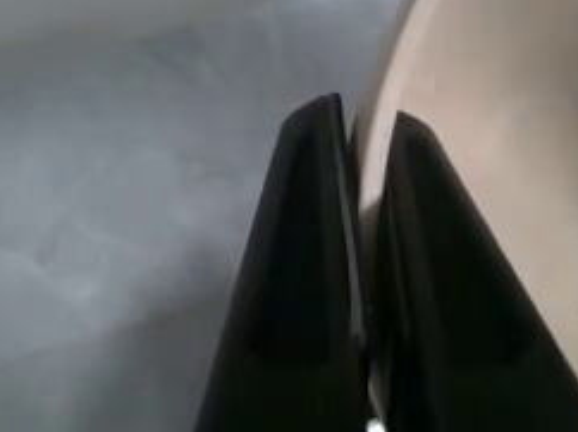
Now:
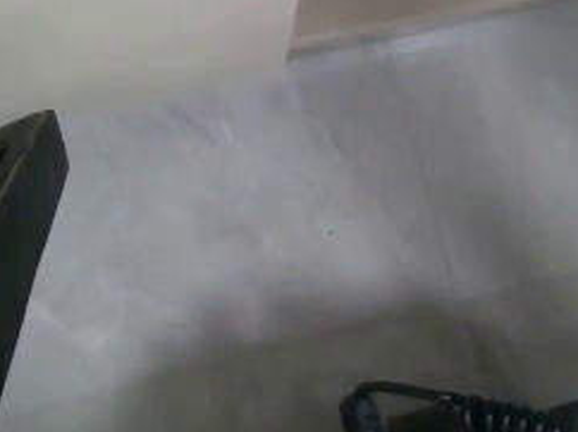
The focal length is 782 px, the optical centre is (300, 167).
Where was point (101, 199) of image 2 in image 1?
[80, 145]
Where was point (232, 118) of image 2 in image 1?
[212, 56]
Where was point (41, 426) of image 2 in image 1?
[31, 374]
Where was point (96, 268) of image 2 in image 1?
[78, 215]
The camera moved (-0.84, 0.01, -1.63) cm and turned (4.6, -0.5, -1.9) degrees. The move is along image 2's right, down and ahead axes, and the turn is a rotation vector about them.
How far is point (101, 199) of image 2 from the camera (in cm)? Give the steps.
In image 1: (80, 145)
Lens distortion: small
Corrected for the turn = (80, 145) rotated by (-4.6, 0.5, 1.9) degrees = (87, 201)
Shift in x = 87 - 101 = -14 px
Pixels from centre = 87 - 300 = -213 px
Depth = (focal length * move right - pixels from centre * move ahead) / shift = (782 * (-0.84) - (-213) * (-1.63)) / (-14) = (-656.88 - 347.19) / (-14) = -1004.07 / (-14) = 71.7 cm
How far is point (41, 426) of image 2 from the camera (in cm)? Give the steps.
In image 1: (31, 374)
Lens distortion: small
Corrected for the turn = (31, 374) rotated by (-4.6, 0.5, 1.9) degrees = (24, 433)
Shift in x = 24 - 41 = -17 px
Pixels from centre = 24 - 300 = -276 px
Depth = (focal length * move right - pixels from centre * move ahead) / shift = (782 * (-0.84) - (-276) * (-1.63)) / (-17) = (-656.88 - 449.88) / (-17) = -1106.76 / (-17) = 65.1 cm
